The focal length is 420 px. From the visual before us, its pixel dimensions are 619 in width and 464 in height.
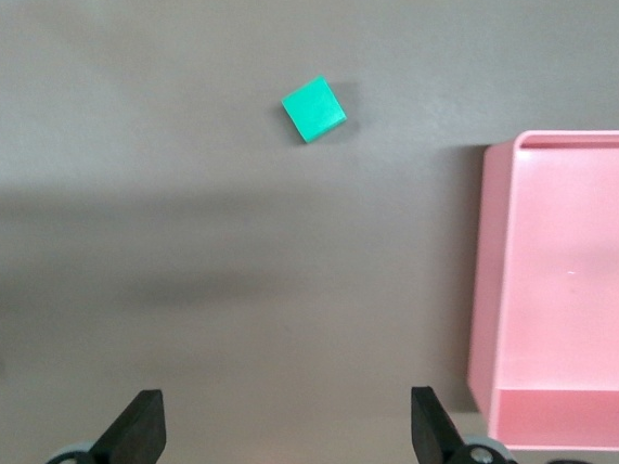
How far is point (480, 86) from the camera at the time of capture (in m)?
0.456

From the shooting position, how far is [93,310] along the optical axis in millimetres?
528

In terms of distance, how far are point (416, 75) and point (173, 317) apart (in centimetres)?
40.4

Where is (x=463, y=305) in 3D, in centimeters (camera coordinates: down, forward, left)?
(8.9, 50.2, -18.6)

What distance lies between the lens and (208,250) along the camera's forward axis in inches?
19.93

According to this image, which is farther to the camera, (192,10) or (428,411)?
(192,10)

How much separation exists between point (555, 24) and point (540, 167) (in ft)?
0.491

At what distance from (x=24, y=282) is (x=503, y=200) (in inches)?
22.31

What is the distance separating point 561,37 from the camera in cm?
44.3

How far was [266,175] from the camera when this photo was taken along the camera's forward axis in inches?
19.15

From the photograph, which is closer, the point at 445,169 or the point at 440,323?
the point at 445,169

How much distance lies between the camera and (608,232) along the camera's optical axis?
1.561ft

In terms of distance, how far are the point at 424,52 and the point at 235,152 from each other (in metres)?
0.234

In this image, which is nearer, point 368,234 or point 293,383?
point 368,234

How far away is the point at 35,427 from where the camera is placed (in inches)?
22.16

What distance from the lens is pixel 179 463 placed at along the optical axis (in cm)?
56.2

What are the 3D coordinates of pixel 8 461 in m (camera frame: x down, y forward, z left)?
(0.317, 0.575, 0.416)
